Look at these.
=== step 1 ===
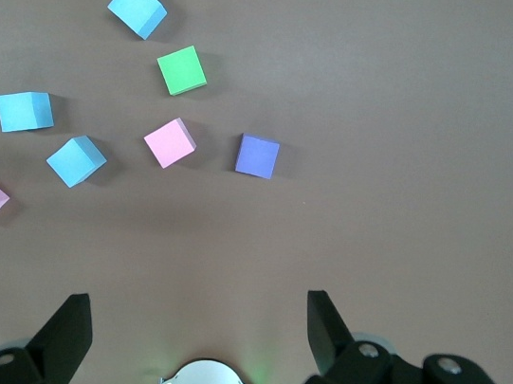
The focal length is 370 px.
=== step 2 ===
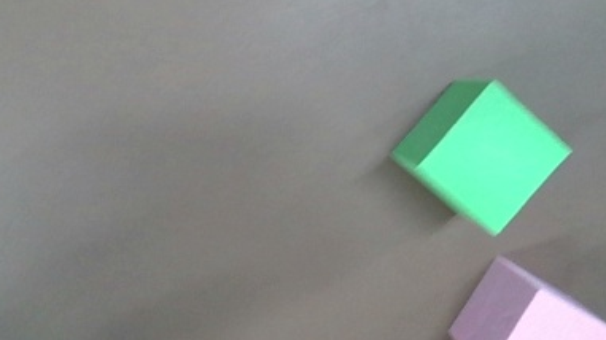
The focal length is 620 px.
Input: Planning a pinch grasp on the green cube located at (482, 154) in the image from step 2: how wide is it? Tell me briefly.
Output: Best guess: 3.1 inches.
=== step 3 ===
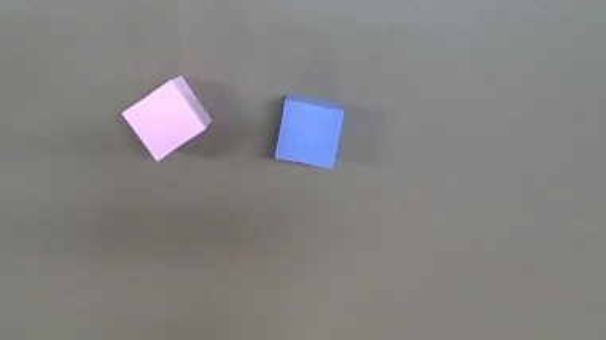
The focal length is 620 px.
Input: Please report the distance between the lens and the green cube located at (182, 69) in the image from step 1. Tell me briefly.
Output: About 22.8 inches from the camera.
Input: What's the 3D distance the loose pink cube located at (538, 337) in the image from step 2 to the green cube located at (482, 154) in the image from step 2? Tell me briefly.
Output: Roughly 4.3 inches.
